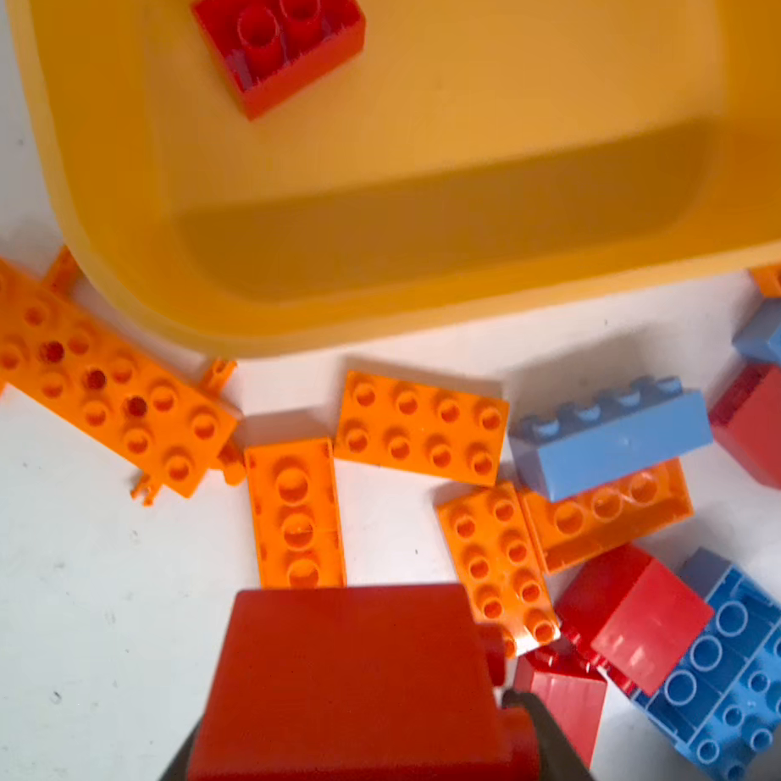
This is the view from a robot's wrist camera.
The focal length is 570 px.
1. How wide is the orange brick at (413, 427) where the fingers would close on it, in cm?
Somewhere near 3.1 cm.
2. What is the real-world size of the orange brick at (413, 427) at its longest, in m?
around 0.063 m
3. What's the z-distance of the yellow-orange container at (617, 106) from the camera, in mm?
Depth: 220 mm.
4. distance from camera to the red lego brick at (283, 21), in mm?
Estimated at 187 mm.
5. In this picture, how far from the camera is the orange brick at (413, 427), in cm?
Approximately 21.5 cm.
